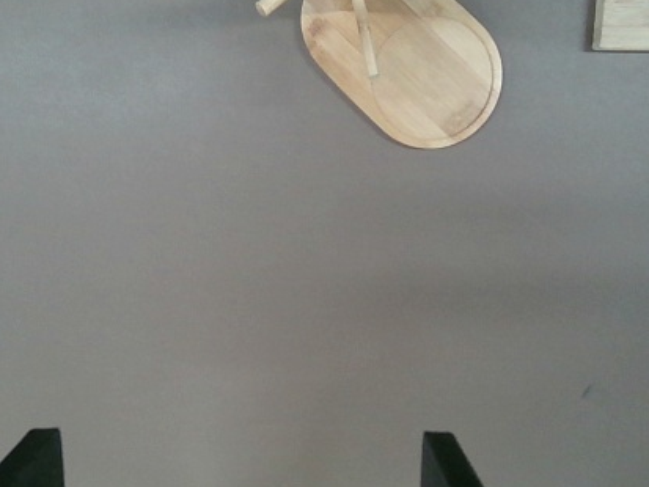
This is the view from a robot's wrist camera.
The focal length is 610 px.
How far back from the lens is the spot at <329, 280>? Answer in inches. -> 25.6in or so.
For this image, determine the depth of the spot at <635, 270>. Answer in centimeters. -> Somewhere near 66.2cm.
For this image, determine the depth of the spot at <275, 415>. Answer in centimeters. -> Estimated at 67.8cm.
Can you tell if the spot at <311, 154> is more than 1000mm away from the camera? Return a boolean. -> False
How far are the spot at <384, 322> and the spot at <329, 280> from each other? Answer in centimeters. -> Best guess: 7.6cm.
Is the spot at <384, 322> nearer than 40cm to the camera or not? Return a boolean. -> False
